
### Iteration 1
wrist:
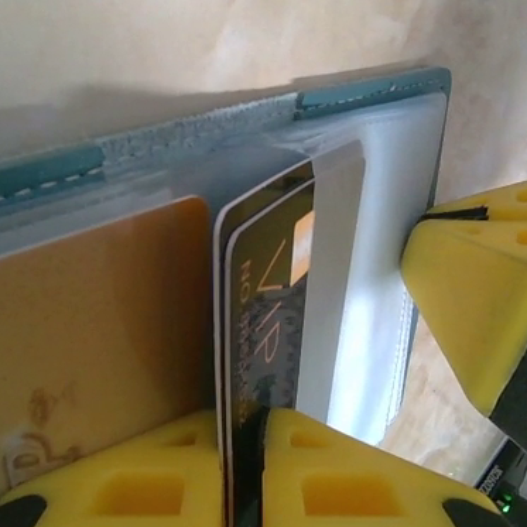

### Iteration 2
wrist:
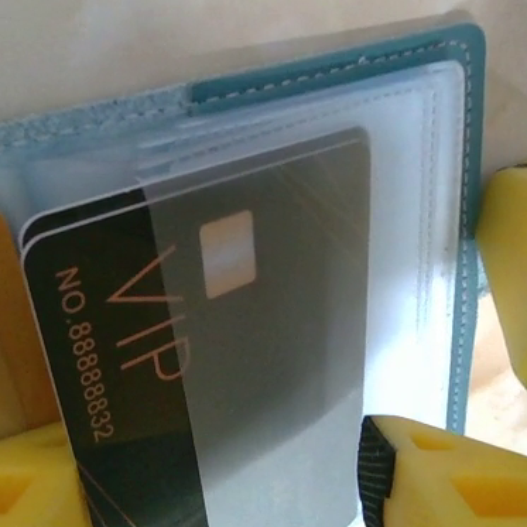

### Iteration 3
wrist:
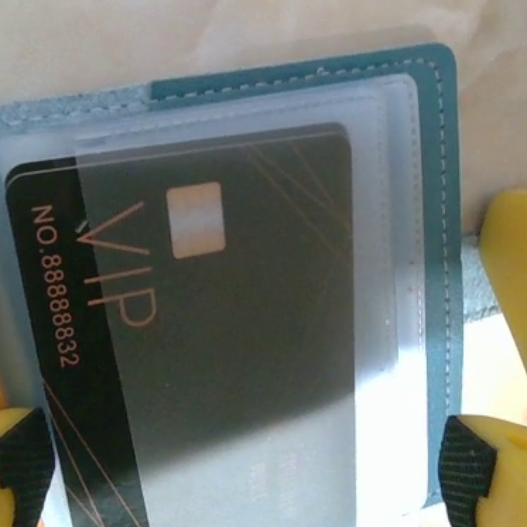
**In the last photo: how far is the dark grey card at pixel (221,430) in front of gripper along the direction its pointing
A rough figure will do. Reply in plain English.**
Something like 1 cm.

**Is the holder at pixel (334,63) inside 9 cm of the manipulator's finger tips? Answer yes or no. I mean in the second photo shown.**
Yes.

